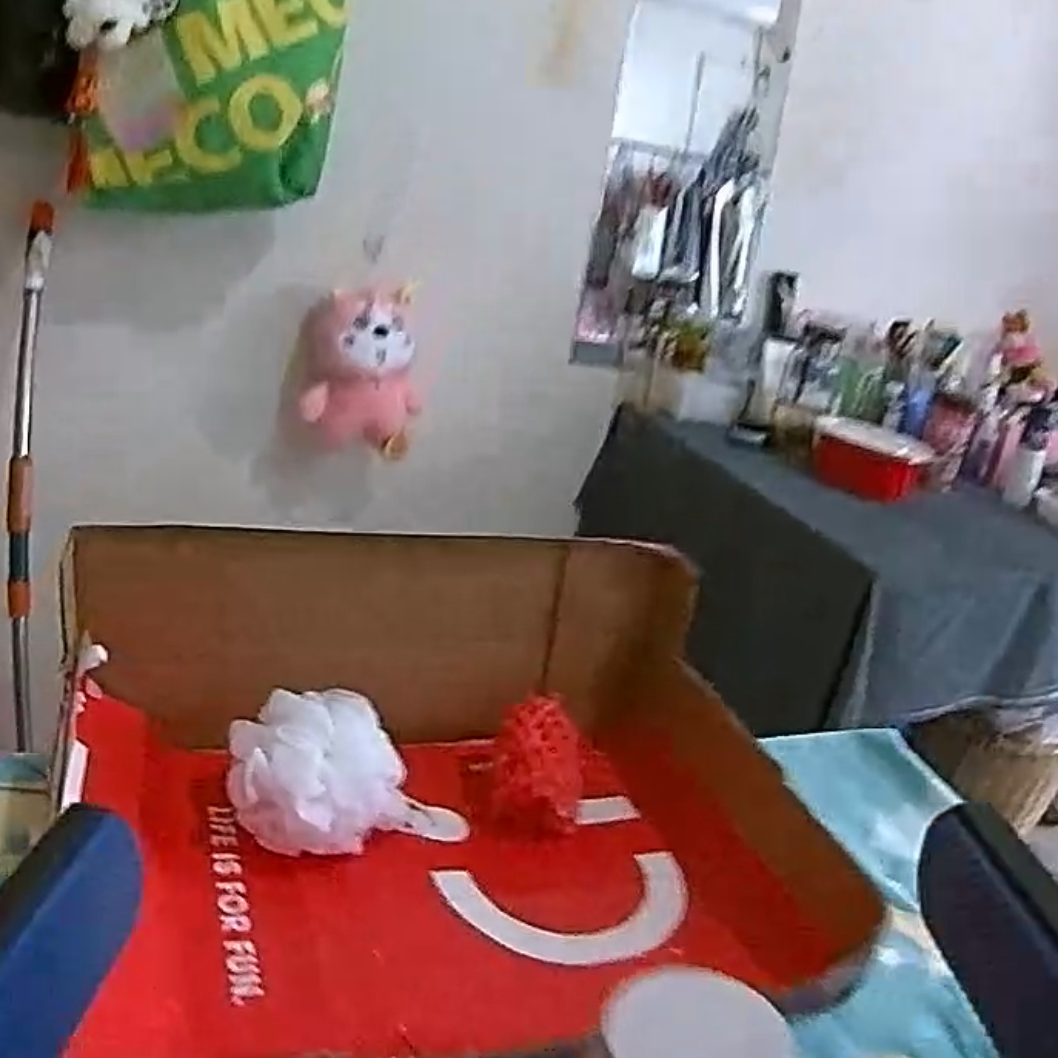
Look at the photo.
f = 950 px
### To get to the small plush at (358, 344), what vertical direction in the photo does the cardboard box at (264, 963) need to move in?
up

### Is the gripper opening of 2 inches wide enough to fit around the small plush? (yes/no)
no

### in terms of distance from the camera, is the cardboard box at (264, 963) farther or closer than the small plush?
closer

### left or right: which way must the cardboard box at (264, 963) shift to be centred horizontally in the frame?
right

